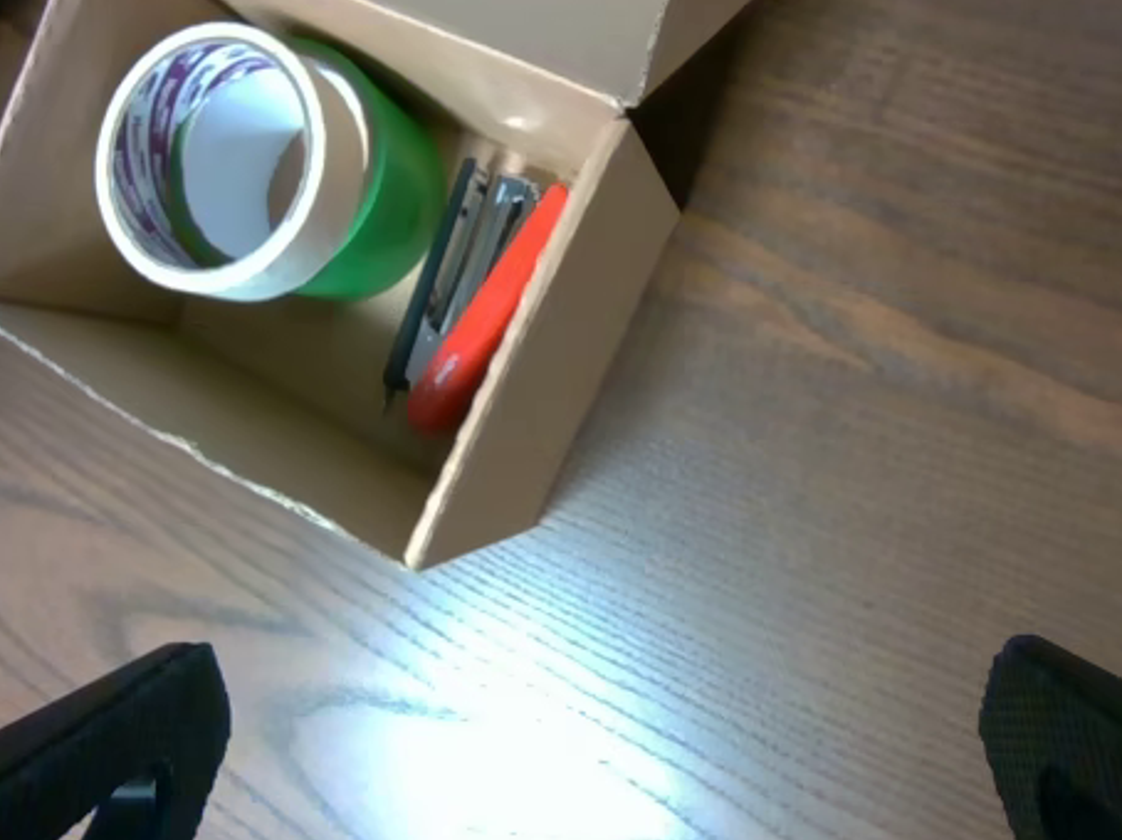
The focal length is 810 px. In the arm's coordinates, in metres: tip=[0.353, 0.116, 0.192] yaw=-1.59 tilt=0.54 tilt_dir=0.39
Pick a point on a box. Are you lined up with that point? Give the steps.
Box: pixel (520, 50)
Going straight down, the gripper lands at: (731, 536)
Offset right in the image ≈ -0.046 m
Offset up in the image ≈ 0.135 m
Image right, in the arm's axes = (cos(yaw), sin(yaw)) = (cos(-1.59), sin(-1.59)) = (-0.019, -1.000)
Image up, in the arm's axes = (-sin(yaw), cos(yaw)) = (1.000, -0.019)
Move = offset right × image right + offset up × image up = -0.046 × (-0.019, -1.000) + 0.135 × (1.000, -0.019) = (0.136, 0.043) m
Target = tip + move = (0.353, 0.116) + (0.136, 0.043) = (0.489, 0.159) m
Length of the move = √(0.136² + 0.043²) = 0.143 m
Lined up (within 0.02 m)? 0.143 ≥ 0.02, so no
